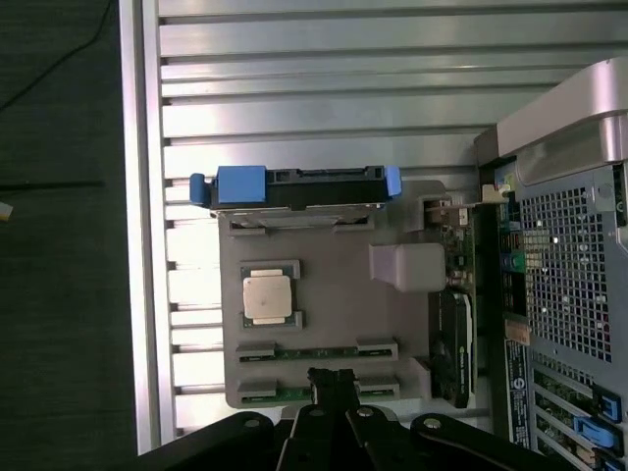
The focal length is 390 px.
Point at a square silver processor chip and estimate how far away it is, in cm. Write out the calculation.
Pixel: (267, 297)
Opposite edges: (267, 269), (267, 324)
Size in pixels = 324 - 269 = 55 px
Physical size ≈ 5.0 cm
Depth = focal length * physical size / size in pixels = 390 * 5.0 / 55 = 35.5 cm
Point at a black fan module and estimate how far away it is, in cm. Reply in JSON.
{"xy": [294, 186], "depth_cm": 22.0}
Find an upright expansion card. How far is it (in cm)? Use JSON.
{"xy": [455, 334], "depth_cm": 29.6}
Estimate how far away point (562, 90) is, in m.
0.242
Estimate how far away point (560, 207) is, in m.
0.273
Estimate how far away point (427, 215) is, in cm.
33.7
